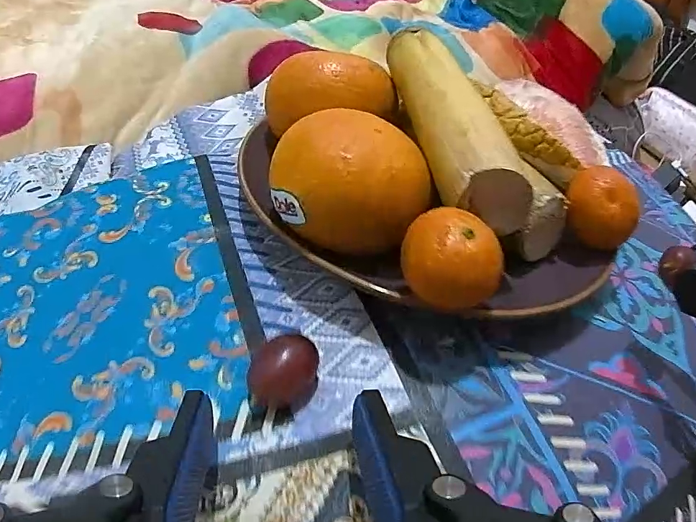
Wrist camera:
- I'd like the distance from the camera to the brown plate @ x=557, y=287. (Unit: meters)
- 0.152 m
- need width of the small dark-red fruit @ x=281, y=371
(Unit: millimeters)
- 22 mm
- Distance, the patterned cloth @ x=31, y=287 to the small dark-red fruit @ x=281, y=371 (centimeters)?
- 11.9 cm
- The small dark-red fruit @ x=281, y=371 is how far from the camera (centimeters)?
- 13.5 cm
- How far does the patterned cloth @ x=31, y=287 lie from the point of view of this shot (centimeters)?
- 17.2 cm
